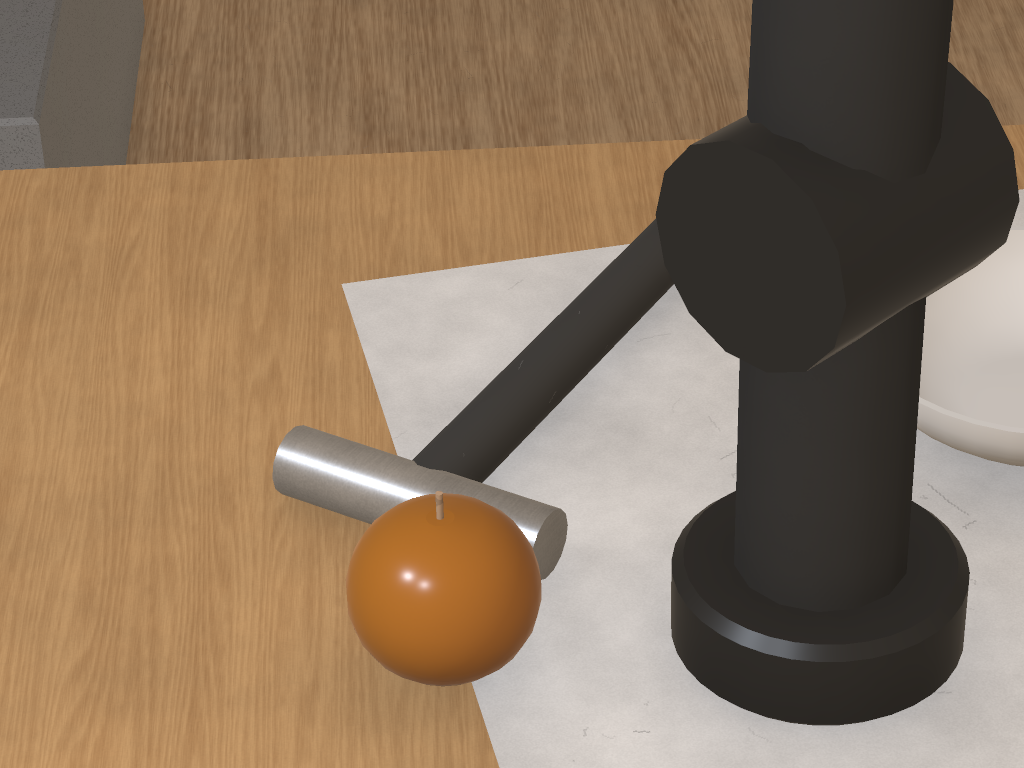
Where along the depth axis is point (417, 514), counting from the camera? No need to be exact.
93 cm
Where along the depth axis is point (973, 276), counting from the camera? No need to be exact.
111 cm
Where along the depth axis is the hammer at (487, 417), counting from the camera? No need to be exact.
104 cm
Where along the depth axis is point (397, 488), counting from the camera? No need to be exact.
100 cm
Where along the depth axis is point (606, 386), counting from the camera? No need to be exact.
110 cm
